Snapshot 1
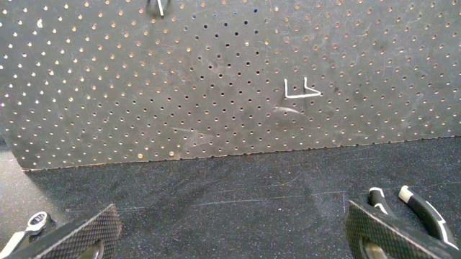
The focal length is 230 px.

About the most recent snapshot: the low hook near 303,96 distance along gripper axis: 10.2 inches.
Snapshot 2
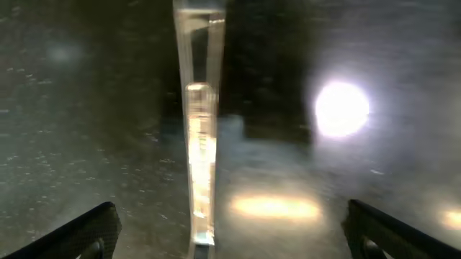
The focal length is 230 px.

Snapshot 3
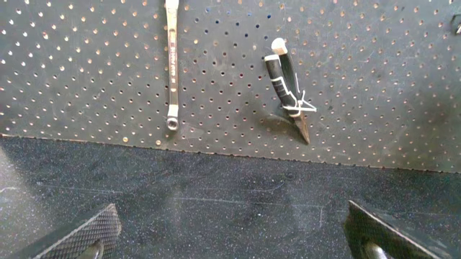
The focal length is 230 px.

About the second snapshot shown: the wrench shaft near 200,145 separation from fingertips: 1.6 inches.
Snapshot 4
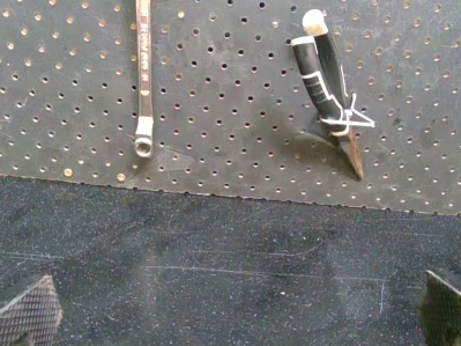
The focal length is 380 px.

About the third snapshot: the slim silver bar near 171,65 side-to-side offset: 3.4 inches left.
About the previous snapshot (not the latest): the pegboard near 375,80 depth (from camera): 12.8 inches.
